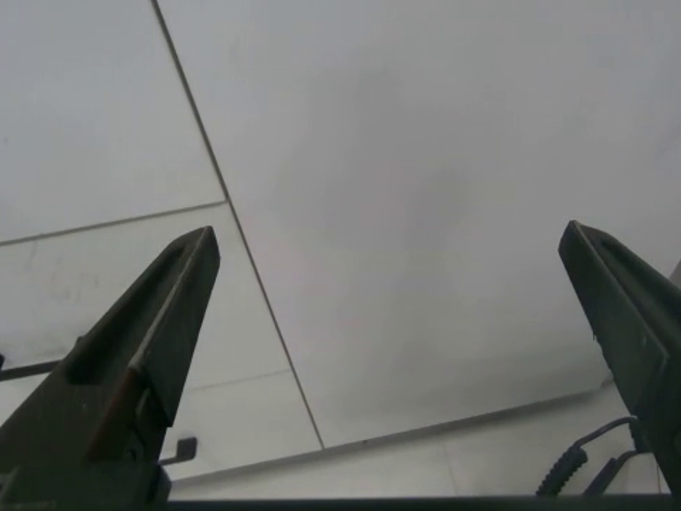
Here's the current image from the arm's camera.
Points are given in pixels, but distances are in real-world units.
Between the point at (x=629, y=171) and the point at (x=54, y=176), the distance is 385 mm.
In the real scene, the point at (x=352, y=219) and the point at (x=304, y=152) are separated by 65 mm, point to point.
When the point at (x=304, y=152) and the point at (x=629, y=171) are compared by distance to the camera, the closer is the point at (x=304, y=152).
The range from the camera to the point at (x=240, y=260) is 337 mm.
Between the point at (x=229, y=337) and the point at (x=399, y=22), the greater distance from the camera belongs to the point at (x=229, y=337).
Judging by eye, the point at (x=352, y=219) is 325 mm from the camera.
